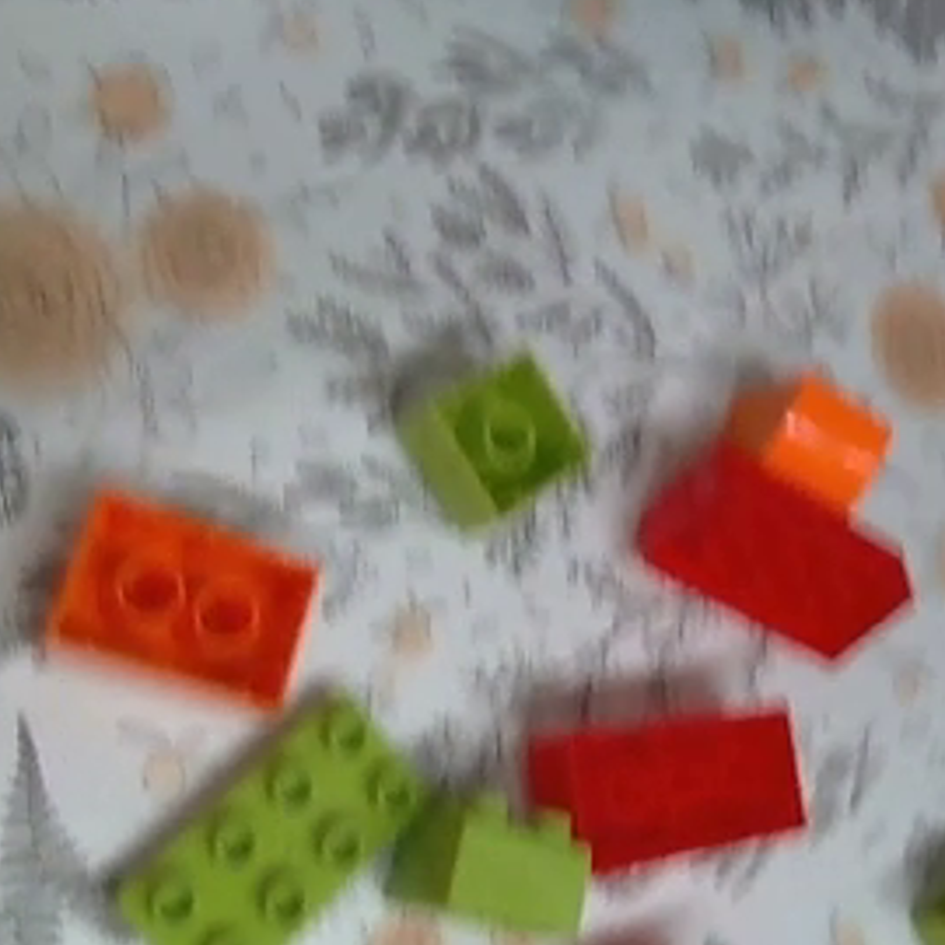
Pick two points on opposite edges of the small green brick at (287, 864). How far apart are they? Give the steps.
Actual span ≈ 3.1 cm
Edges: (223, 795), (326, 905)
Apparent span = √((326 - 223)² + (905 - 795)²) = 151 px
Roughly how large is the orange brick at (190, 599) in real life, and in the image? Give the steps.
Actual span ≈ 4.7 cm
Edges: (72, 565), (301, 631)
Apparent span = √((301 - 72)² + (631 - 565)²) = 238 px
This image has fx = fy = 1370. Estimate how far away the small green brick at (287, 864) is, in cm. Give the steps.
Distance from the camera = focal length × actual span / apparent span = 1370 × 3.1 / 151 = 28.1 cm
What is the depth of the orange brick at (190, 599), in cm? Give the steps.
Distance from the camera = focal length × actual span / apparent span = 1370 × 4.7 / 238 = 27.1 cm
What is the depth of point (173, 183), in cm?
30.9
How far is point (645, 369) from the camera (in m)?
0.362
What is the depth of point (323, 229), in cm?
32.5
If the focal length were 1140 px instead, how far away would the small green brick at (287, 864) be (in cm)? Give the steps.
Distance from the camera = focal length × actual span / apparent span = 1140 × 3.1 / 151 = 23.4 cm
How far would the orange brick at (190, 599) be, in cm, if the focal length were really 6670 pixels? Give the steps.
Distance from the camera = focal length × actual span / apparent span = 6670 × 4.7 / 238 = 131.7 cm
